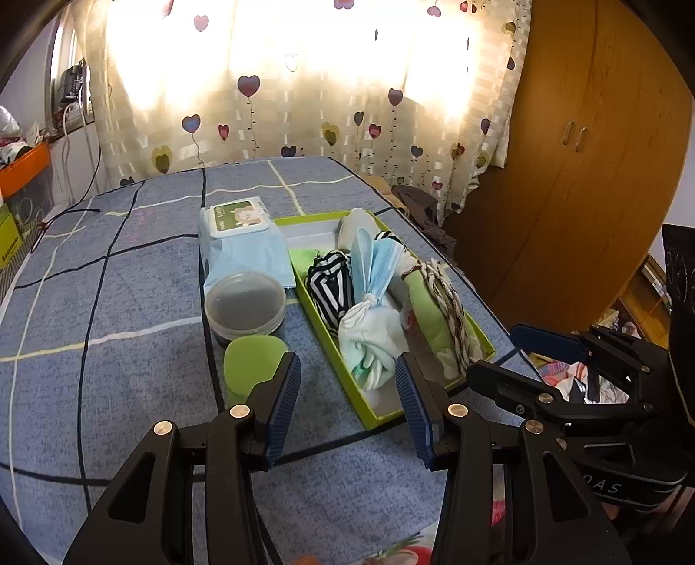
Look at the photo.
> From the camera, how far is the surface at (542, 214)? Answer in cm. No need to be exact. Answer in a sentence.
The distance between the lens and the surface at (542, 214) is 73cm.
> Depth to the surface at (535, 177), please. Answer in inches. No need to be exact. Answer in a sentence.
The surface at (535, 177) sits 28in from the camera.
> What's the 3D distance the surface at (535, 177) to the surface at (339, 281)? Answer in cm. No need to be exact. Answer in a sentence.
Measured point to point, the surface at (535, 177) and the surface at (339, 281) are 90cm apart.
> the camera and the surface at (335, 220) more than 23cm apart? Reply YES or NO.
YES
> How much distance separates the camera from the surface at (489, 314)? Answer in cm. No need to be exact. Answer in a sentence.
The surface at (489, 314) appears at a camera distance of 32cm.
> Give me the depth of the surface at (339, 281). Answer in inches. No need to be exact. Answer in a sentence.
The surface at (339, 281) lies at roughly 11in from the camera.
